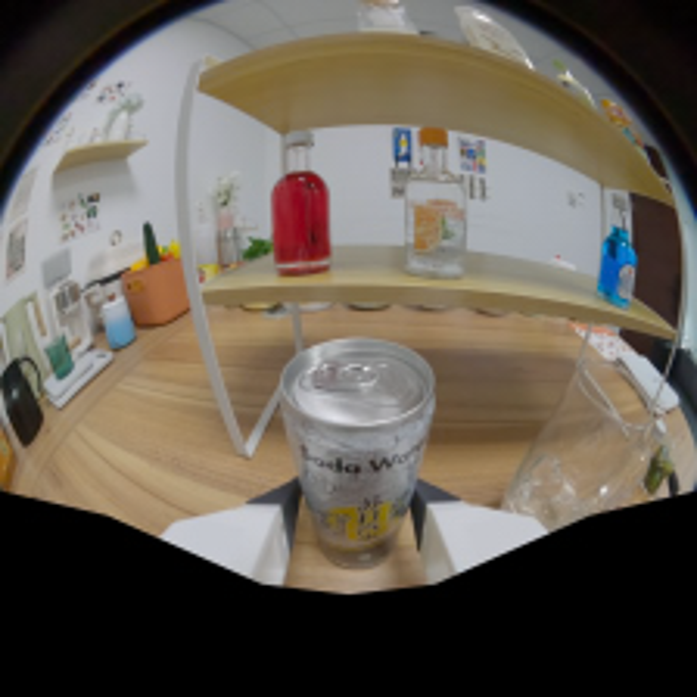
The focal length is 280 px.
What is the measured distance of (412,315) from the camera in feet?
1.761

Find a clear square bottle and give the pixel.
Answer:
[437,219]

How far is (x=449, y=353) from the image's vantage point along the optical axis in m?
0.396

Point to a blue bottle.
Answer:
[617,266]

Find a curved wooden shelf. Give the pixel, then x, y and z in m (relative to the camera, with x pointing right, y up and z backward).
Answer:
[468,281], at (0.072, 0.042, -0.149)

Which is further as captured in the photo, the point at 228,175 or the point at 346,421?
the point at 228,175

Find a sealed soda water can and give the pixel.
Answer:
(356, 443)

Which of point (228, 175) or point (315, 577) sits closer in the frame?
point (315, 577)

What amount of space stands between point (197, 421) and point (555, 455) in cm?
32.5

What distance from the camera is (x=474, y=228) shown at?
1.665m

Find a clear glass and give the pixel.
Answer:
[583, 452]

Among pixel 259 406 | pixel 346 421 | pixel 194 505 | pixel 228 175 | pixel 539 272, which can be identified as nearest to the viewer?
pixel 346 421

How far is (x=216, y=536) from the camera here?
6.3 centimetres

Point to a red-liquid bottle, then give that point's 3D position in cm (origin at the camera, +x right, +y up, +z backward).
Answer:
(300, 210), at (-2.9, 8.4, -14.5)

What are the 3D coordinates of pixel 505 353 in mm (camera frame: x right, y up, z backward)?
(256, -4, -391)

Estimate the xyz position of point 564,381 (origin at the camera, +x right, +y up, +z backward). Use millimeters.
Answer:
(324, -46, -309)

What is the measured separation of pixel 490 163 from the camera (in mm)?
1398

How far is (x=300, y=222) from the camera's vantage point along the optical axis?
14.9 centimetres

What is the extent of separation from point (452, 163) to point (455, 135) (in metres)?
0.251

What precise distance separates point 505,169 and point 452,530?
7.290 feet

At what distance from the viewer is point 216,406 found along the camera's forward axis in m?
0.295

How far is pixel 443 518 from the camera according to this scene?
8.0cm

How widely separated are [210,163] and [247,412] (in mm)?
1428
